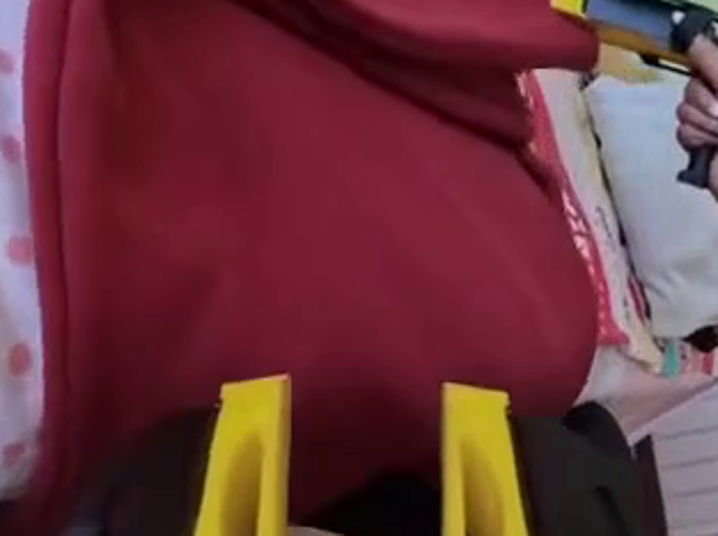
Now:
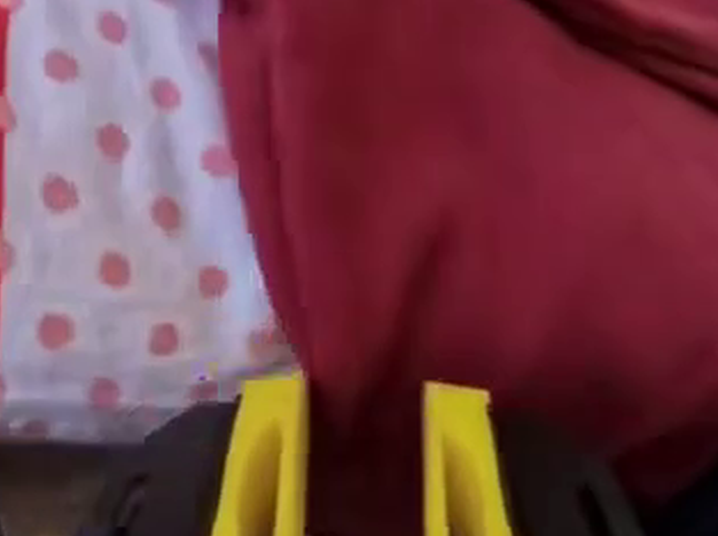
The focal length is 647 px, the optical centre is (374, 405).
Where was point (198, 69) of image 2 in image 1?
[2, 164]
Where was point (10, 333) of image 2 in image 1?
out of view
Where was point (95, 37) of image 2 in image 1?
out of view
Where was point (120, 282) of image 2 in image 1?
out of view
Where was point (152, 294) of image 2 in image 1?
out of view
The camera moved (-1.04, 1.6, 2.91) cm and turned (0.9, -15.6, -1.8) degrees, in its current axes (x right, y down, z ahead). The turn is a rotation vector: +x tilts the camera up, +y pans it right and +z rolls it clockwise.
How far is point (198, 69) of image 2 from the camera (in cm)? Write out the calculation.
In image 1: (2, 164)
Lens distortion: too large to triangulate
Estimated depth ≈ 13.4 cm
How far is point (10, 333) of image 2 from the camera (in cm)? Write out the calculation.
In image 1: out of view, so can't triangulate
Estimated depth ≈ 11.5 cm
